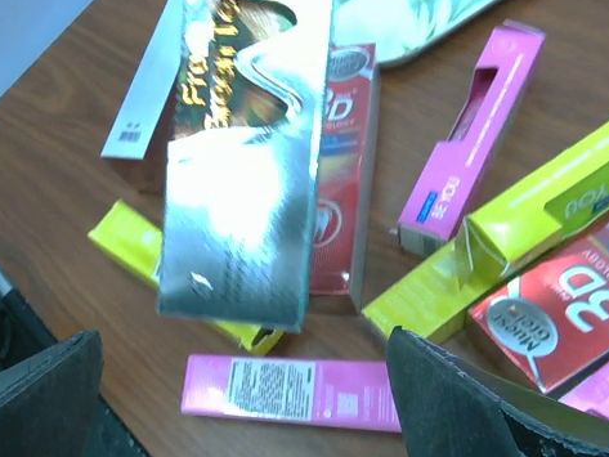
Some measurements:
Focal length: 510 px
Query: If the gripper moves 50 cm in the direction it points, is it still short of the red carton at (349, 125), or not? (Y/N)
Result: N
Query: If the gripper moves 7 cm in the direction it points, is it still short of the pink carton at (447, 186), or not? (Y/N)
Result: Y
Query: Say whether the red carton at (349, 125) is left of the gripper. (Y/N)
Result: N
